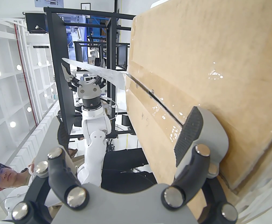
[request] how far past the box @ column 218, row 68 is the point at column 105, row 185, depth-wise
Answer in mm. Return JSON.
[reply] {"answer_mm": 745}
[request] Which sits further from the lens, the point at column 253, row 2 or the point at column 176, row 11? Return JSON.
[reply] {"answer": "point at column 176, row 11"}
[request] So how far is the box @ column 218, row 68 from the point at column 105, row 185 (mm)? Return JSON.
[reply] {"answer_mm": 932}
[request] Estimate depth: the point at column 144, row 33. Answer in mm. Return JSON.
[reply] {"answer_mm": 207}
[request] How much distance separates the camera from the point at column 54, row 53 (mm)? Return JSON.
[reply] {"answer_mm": 659}
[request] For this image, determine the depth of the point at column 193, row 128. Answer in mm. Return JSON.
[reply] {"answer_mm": 89}
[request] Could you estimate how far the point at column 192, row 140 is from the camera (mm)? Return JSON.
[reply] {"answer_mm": 83}
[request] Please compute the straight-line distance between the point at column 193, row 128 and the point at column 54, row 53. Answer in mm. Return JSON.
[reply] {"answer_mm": 813}
